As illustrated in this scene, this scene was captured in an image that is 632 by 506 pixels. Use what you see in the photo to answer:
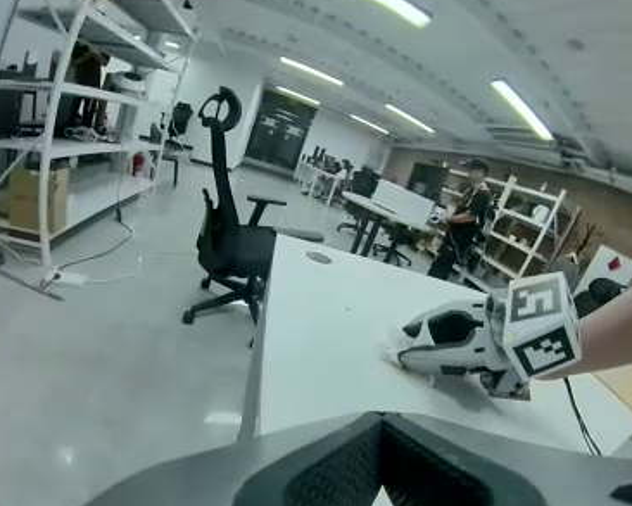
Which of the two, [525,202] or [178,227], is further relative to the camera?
[525,202]

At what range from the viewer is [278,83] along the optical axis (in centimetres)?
585.1

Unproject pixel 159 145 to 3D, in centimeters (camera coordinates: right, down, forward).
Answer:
(-186.6, -127.4, 294.5)

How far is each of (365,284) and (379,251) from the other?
3.48 meters

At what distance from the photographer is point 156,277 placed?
1658 mm

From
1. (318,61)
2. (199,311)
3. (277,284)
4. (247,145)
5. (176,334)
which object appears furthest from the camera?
(247,145)

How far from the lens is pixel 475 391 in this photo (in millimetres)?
267

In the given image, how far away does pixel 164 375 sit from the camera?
1.01 meters

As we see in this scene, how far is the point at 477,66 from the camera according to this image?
8.655 feet

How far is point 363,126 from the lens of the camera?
6.06 m

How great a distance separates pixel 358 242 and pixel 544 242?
297.3 cm

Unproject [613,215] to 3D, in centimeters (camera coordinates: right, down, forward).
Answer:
(397.2, -70.7, 217.6)

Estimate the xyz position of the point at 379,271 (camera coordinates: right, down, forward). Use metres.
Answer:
(0.143, 0.042, 0.584)

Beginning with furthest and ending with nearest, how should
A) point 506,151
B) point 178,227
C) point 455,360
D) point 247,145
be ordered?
point 247,145 > point 506,151 > point 178,227 > point 455,360

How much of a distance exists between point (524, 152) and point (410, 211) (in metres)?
3.29

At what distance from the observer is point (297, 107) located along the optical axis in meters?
6.10

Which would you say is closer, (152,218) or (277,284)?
(277,284)

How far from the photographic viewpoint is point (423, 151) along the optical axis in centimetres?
549.4

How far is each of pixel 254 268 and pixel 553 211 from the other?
12.307 ft

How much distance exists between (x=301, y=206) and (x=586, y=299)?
465.0 centimetres

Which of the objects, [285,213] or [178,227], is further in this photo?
[285,213]

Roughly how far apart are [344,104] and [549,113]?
4.46m

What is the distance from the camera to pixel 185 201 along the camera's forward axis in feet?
10.99
